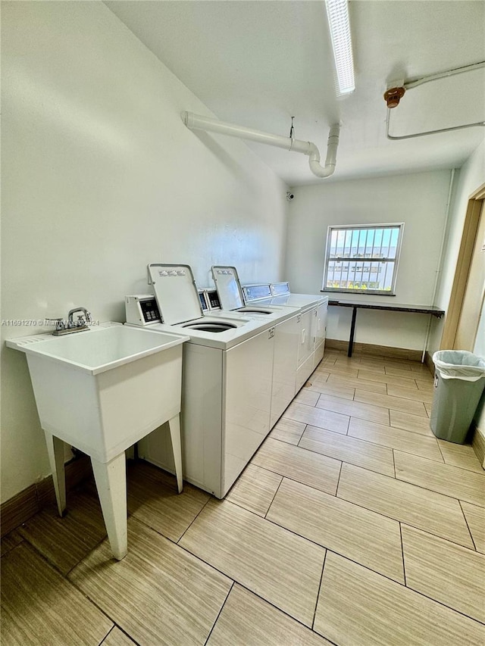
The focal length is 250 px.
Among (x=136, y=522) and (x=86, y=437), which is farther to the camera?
(x=136, y=522)

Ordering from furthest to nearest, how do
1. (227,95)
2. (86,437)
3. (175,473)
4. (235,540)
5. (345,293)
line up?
(345,293)
(227,95)
(175,473)
(235,540)
(86,437)

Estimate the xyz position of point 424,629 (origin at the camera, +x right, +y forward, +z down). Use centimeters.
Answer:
(65, 87, 109)

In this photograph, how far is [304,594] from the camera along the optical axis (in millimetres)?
962

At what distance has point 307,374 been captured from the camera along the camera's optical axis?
2848 mm

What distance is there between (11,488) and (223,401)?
42.5 inches

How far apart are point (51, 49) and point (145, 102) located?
1.83 feet

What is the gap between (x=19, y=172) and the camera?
107 cm

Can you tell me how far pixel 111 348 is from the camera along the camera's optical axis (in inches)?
56.7

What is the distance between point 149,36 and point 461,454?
11.4 feet

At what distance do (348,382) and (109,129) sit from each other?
122 inches

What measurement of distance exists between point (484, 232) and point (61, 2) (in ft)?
11.4

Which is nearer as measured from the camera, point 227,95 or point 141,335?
point 141,335

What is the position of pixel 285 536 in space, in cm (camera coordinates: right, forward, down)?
(21, 118, 103)

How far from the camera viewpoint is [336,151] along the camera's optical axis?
97.5 inches

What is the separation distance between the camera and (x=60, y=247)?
1.25m

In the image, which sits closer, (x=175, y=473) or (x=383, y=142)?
(x=175, y=473)

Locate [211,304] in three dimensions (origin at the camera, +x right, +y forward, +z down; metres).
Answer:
(-0.28, 2.15, -0.17)

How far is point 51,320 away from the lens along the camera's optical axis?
1.25 metres

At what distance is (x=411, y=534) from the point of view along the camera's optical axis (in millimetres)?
1206

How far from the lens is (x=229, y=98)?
201cm

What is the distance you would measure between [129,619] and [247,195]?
3302 mm

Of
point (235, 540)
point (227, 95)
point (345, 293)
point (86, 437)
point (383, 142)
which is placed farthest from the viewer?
point (345, 293)
